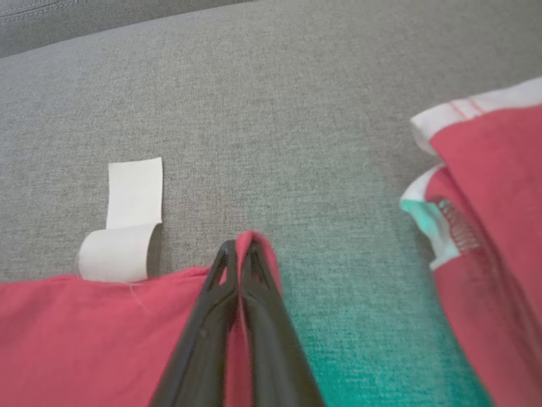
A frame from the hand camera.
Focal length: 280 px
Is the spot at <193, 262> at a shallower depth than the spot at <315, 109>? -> Yes
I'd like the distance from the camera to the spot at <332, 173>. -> 0.121 m from the camera.
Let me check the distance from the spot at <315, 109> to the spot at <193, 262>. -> I get 0.090 m.
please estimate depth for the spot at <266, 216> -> About 0.113 m from the camera.
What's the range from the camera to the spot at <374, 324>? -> Around 0.096 m.
